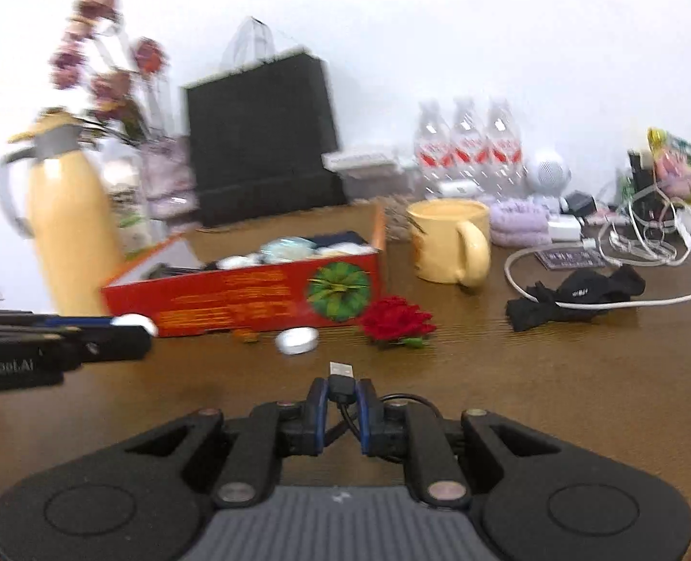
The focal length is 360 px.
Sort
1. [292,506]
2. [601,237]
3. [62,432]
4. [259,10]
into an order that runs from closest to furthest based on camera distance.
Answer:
[292,506]
[62,432]
[601,237]
[259,10]

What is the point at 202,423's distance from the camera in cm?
7.9

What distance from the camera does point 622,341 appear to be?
9.16 inches

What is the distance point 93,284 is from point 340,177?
1.271ft

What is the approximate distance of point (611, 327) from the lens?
253mm

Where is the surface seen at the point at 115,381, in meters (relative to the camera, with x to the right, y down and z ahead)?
(-0.225, 0.096, 0.290)

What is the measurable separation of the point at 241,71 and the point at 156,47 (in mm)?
150

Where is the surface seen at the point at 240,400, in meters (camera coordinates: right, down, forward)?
(-0.079, 0.089, 0.250)

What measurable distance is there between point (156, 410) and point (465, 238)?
31.6 cm

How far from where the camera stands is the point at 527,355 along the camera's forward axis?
246 mm

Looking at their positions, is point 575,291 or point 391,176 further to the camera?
point 391,176

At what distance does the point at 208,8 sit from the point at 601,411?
831mm

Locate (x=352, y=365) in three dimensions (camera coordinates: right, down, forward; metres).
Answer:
(0.006, 0.066, 0.273)

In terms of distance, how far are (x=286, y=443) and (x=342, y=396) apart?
0.152 ft

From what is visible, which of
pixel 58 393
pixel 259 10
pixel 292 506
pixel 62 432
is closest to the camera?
pixel 292 506

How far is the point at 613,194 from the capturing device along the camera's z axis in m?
0.54

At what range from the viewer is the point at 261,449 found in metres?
0.07

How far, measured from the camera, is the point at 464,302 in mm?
339

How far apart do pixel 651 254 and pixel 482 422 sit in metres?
0.48

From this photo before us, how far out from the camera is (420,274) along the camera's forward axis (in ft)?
1.32

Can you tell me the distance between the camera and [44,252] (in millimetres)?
355

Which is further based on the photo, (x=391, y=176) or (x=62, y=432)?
(x=391, y=176)

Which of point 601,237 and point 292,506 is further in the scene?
point 601,237
